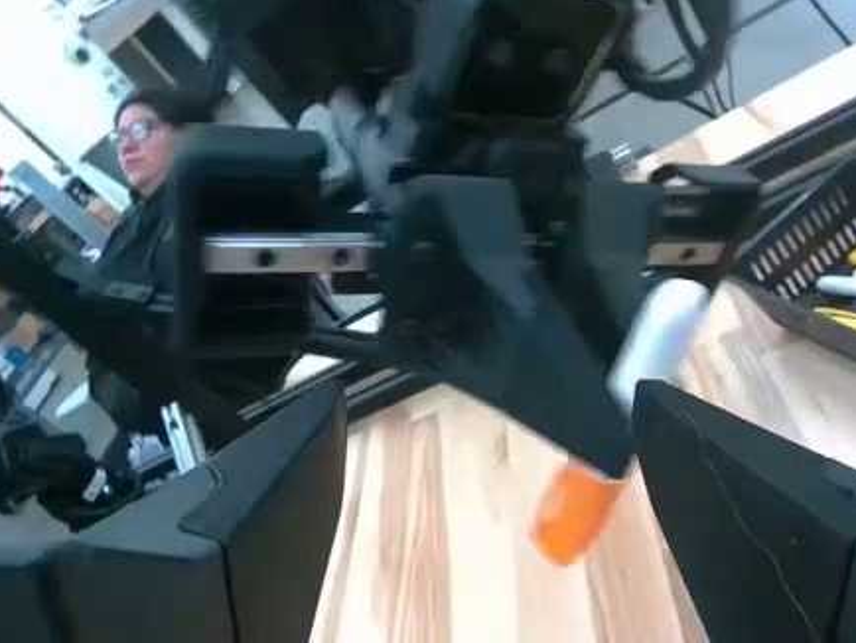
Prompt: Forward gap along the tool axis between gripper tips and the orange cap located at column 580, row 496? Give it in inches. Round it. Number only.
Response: 1

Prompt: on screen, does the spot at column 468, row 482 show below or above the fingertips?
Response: below

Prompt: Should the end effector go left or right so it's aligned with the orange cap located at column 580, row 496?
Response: right

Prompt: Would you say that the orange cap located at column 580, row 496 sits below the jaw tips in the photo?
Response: yes

